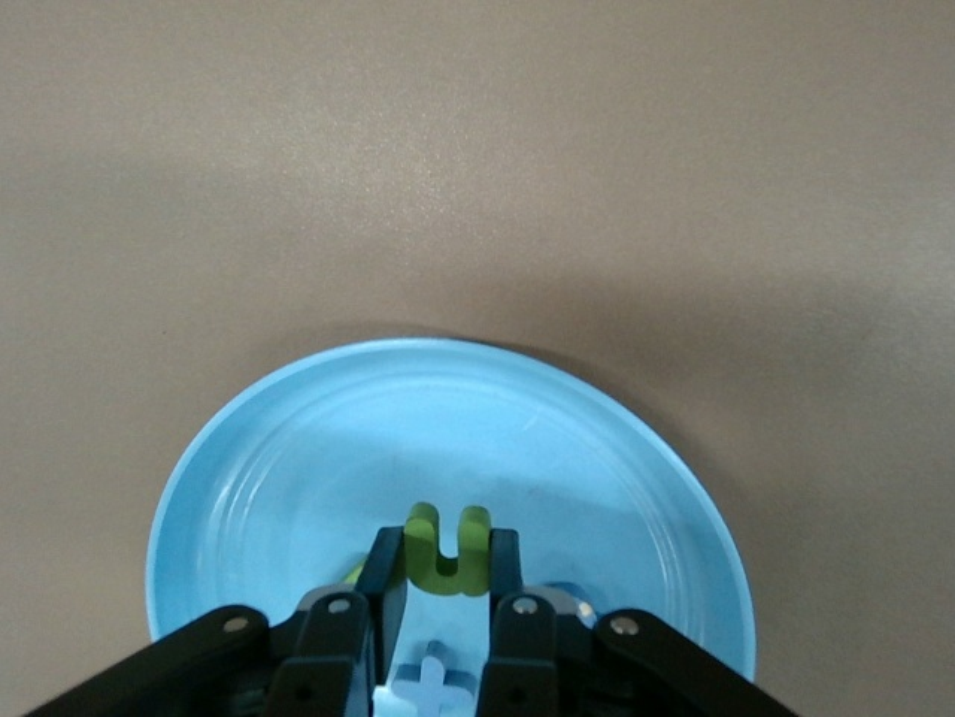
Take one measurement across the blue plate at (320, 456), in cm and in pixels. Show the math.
Real span ≈ 16.9 cm
Edges: (170, 479), (720, 516)
Span in the image = √((720 − 170)² + (516 − 479)²) = 551 px
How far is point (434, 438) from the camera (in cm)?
19.4
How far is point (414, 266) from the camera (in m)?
0.188
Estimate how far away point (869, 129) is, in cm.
16.2
